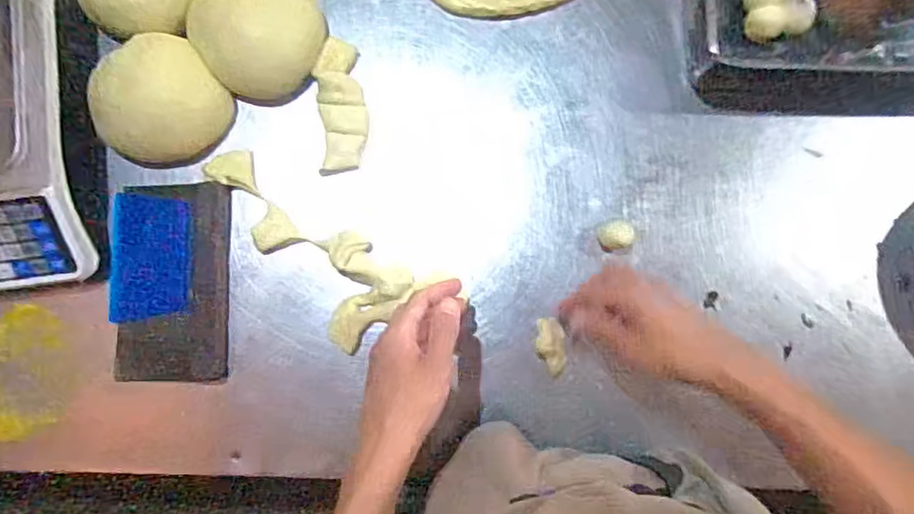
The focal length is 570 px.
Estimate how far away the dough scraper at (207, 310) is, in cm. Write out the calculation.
Edges: (175, 185), (171, 382)
True size ~ 20.2 cm
Size in the image = sqrt((175 - 171)**2 + (382 - 185)**2) = 197 px
Depth = focal length * true size / size in the image = 570 * 20.2 / 197 = 58.4 cm
